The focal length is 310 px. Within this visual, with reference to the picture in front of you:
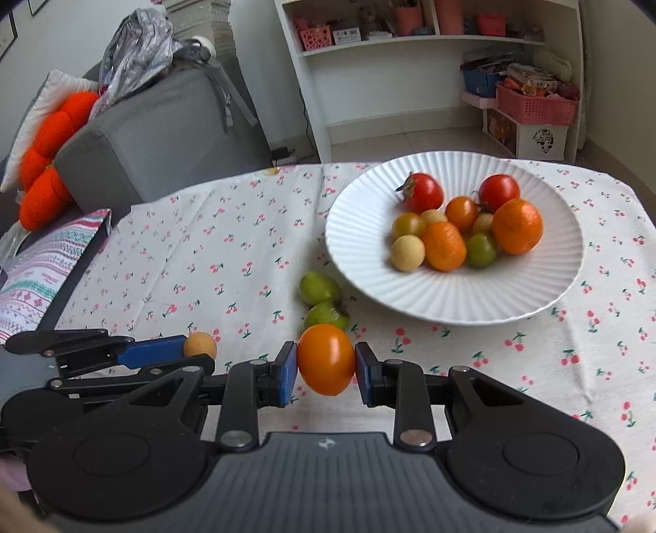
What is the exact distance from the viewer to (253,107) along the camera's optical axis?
1035mm

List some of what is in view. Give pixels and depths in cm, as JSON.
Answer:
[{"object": "white ribbed plate", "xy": [451, 299], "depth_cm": 18.6}, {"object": "orange tomato", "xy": [325, 359], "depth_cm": 12.8}, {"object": "grey sofa", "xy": [163, 135], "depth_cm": 51.6}]

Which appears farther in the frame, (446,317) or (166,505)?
(446,317)

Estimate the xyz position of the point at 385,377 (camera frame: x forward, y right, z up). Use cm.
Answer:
(10.1, 2.1, -3.4)

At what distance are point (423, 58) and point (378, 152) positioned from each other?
0.475 metres

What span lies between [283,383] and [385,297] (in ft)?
0.326

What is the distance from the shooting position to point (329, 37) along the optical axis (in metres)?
0.806

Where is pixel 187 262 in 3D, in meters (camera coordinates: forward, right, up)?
(0.326, -0.159, 0.019)

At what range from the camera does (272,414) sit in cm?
18.8

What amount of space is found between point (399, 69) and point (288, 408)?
4.248 ft

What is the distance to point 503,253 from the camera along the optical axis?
214 millimetres

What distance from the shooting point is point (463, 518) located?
33 millimetres

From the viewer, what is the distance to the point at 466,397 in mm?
70

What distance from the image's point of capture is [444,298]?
0.188 metres

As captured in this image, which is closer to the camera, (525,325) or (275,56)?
(525,325)

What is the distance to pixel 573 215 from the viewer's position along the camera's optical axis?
7.23 inches

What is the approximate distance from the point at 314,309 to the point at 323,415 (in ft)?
0.242

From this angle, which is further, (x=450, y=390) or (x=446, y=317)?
(x=446, y=317)
